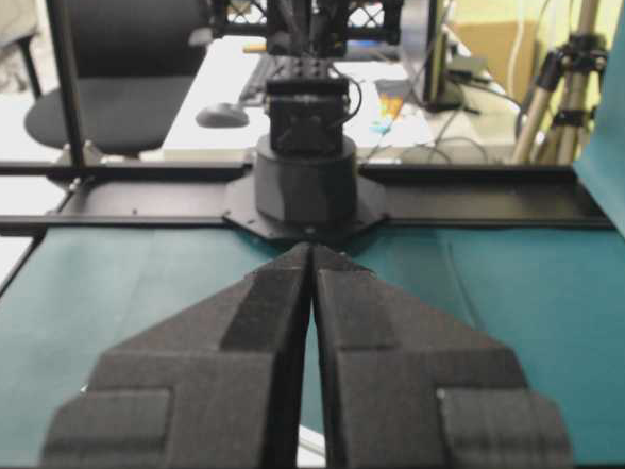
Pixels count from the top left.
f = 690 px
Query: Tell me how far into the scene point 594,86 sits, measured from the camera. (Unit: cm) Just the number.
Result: 107.2
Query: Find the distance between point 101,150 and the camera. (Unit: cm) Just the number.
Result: 181.5
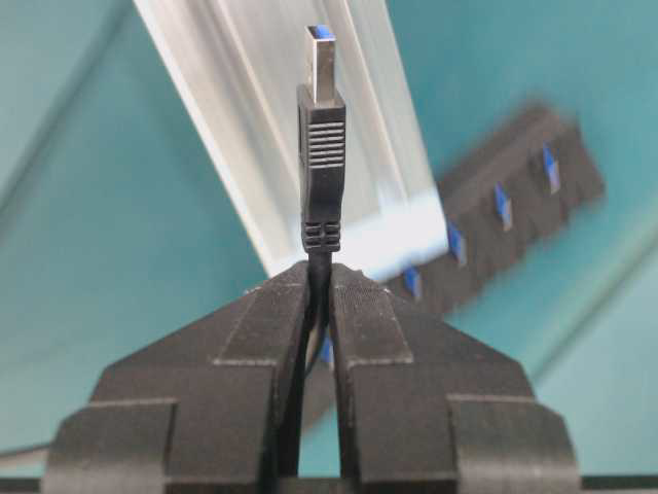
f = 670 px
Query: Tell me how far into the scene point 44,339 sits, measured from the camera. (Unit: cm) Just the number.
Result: 23.4
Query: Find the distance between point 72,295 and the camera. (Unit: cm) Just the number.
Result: 22.8
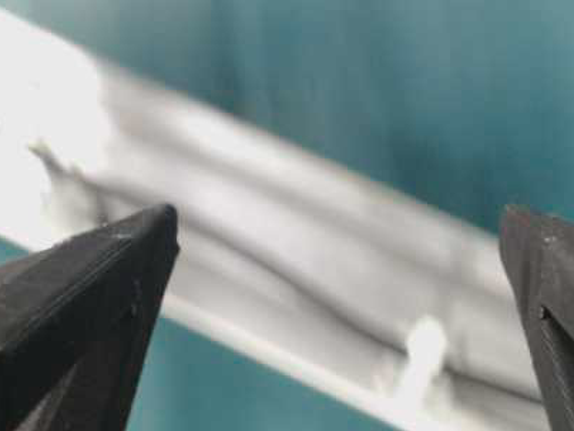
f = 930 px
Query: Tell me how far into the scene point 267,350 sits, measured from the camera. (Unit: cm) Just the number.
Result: 28.8
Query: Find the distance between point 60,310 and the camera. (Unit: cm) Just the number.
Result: 10.1
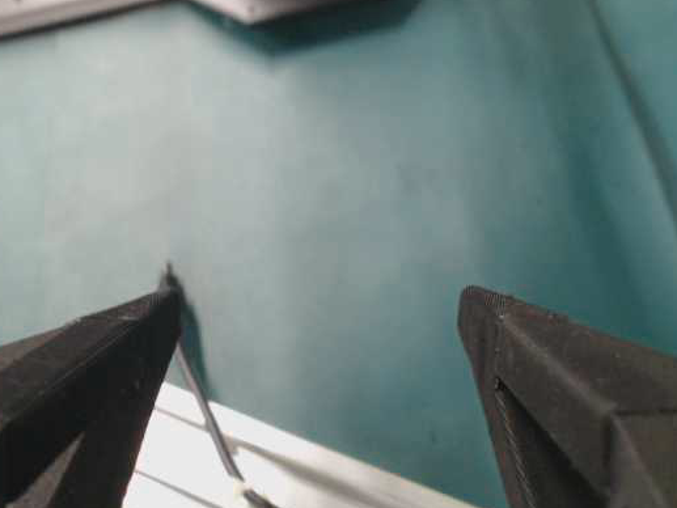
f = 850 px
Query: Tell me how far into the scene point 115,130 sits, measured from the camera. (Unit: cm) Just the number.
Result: 52.2
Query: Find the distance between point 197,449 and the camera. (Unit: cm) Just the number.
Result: 37.9
